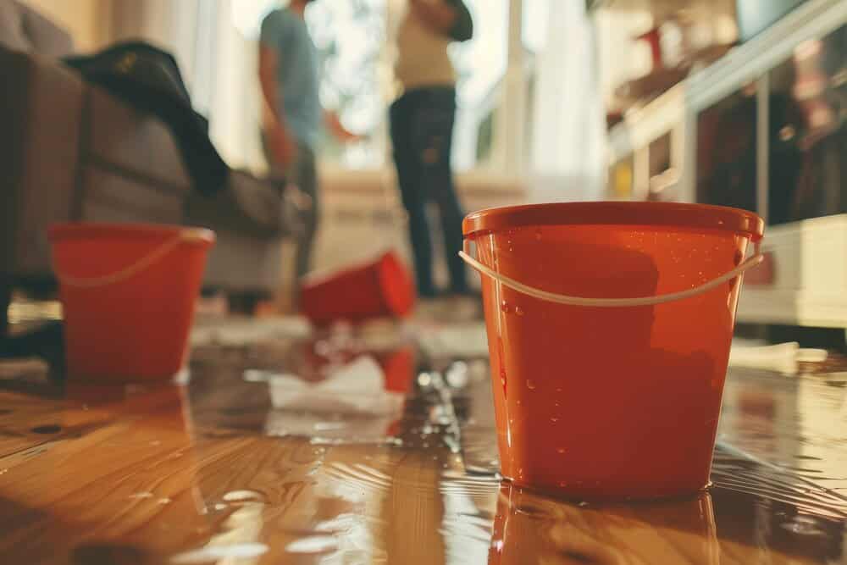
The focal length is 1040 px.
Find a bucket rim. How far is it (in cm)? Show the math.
Pixel: (617, 217)
Opposite edges: (467, 217), (764, 222)
Size in pixels = sqrt((764 - 467)^2 + (222 - 217)^2) = 297 px
Physical size ≈ 29.1 cm
Depth = focal length * physical size / size in pixels = 1040 * 29.1 / 297 = 101.9 cm
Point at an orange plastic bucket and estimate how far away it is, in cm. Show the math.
Pixel: (609, 340)
Opposite edges: (599, 497), (619, 202)
Size in pixels = sqrt((619 - 599)^2 + (497 - 202)^2) = 296 px
Physical size ≈ 29.5 cm
Depth = focal length * physical size / size in pixels = 1040 * 29.5 / 296 = 103.6 cm
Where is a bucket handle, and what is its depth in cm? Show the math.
Pixel: (614, 301)
Opposite edges: (467, 263), (764, 257)
Size in pixels = sqrt((764 - 467)^2 + (263 - 257)^2) = 297 px
Physical size ≈ 29.2 cm
Depth = focal length * physical size / size in pixels = 1040 * 29.2 / 297 = 102.2 cm
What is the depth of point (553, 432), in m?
1.049
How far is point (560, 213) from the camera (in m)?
1.012
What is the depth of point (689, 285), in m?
1.025
